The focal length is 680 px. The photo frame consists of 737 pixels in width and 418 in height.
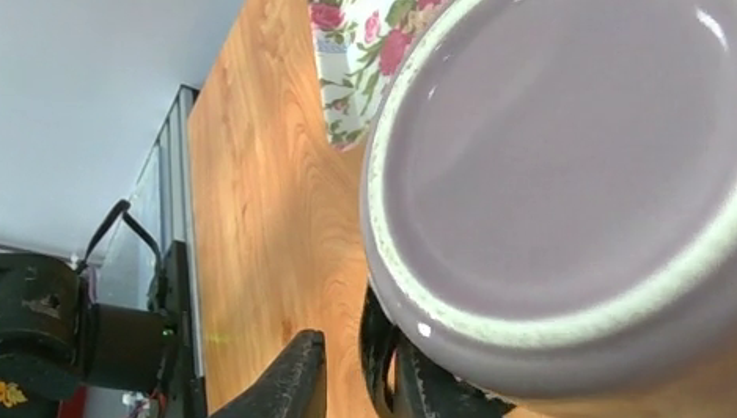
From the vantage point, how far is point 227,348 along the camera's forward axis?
0.443 meters

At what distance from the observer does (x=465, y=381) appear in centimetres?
11.5

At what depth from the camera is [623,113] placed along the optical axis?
109mm

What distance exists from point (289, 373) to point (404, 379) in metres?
0.019

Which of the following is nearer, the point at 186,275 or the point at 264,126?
the point at 264,126

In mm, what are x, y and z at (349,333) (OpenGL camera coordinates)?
(-9, -60, -317)

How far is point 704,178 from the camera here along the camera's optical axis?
0.322 ft

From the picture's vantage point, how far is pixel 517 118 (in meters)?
0.120

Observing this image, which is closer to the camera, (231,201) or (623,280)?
(623,280)

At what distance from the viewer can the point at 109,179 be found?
2.551 feet

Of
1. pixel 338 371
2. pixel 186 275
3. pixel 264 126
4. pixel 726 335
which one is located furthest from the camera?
pixel 186 275

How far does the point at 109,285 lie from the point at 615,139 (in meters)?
0.758

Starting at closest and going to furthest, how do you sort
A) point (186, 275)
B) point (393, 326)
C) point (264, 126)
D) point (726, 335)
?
point (726, 335), point (393, 326), point (264, 126), point (186, 275)

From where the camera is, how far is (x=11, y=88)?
2.222 ft

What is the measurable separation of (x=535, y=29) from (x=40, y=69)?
0.659 meters

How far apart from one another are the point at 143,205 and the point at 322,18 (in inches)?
15.32

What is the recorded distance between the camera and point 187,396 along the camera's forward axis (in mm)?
465

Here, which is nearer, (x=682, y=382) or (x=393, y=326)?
(x=682, y=382)

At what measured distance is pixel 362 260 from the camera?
0.325 m

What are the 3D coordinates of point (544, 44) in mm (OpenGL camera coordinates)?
(31, 28, -121)

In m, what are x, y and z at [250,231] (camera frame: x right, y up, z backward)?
(-0.080, -0.016, -0.458)

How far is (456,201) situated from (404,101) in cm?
2.3

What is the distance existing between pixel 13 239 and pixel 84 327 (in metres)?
0.412
